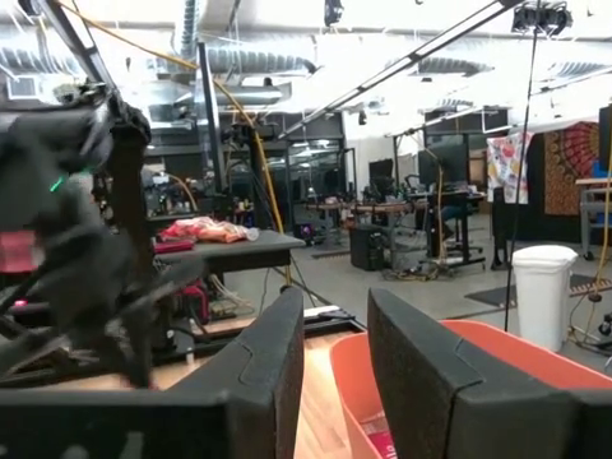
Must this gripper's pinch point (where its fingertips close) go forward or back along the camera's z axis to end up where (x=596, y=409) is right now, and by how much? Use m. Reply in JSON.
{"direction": "back", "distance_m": 0.074}

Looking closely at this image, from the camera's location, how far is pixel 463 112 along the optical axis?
5.136m

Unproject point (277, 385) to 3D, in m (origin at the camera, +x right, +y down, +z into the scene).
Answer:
(-0.004, 0.023, 0.060)

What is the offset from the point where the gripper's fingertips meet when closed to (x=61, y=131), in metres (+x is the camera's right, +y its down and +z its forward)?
(-0.211, -0.100, 0.228)

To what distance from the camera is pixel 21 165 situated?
0.934 feet

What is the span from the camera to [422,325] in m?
0.081

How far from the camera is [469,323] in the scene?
474mm

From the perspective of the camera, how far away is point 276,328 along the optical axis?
8.0 centimetres

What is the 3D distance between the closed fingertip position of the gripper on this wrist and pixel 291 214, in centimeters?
543.8

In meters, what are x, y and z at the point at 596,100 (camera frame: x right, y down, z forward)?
(3.447, -1.538, 4.900)

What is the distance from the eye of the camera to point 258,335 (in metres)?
0.076

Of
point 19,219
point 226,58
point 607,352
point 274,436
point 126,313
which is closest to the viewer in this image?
point 274,436

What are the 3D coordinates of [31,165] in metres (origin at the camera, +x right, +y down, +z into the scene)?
(-0.194, -0.046, 0.287)

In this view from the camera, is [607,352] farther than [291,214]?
No

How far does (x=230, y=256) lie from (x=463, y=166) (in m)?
3.870

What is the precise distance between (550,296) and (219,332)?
7.220ft

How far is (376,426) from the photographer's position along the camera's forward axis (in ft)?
1.406

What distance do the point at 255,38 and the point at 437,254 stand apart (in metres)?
2.971

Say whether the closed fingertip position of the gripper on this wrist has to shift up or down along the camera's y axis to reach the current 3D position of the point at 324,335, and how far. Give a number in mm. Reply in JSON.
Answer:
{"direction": "down", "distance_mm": 185}

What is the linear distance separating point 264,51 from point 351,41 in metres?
1.053

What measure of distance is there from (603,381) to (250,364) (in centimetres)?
37.1

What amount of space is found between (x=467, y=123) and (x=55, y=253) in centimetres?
564.0

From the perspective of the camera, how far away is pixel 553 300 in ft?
7.699

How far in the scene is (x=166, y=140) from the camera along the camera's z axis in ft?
16.413

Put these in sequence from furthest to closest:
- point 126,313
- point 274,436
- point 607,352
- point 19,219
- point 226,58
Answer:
point 226,58 → point 607,352 → point 126,313 → point 19,219 → point 274,436

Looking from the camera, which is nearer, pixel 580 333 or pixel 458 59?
pixel 580 333

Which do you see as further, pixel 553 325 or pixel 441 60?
pixel 441 60
